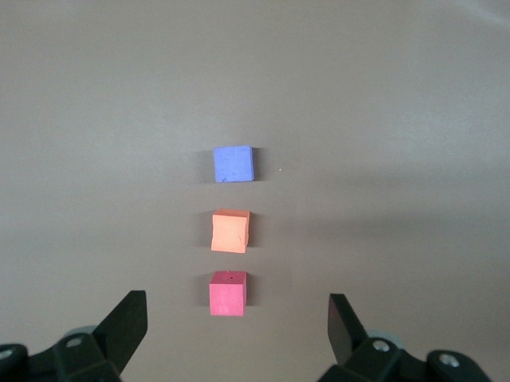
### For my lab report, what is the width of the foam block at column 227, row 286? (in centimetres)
6.3 centimetres.

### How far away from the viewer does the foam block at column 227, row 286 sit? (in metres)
0.541 metres.

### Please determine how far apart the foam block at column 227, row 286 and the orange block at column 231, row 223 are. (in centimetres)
11.4 centimetres.

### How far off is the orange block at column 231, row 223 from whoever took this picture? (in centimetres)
52.4 centimetres.

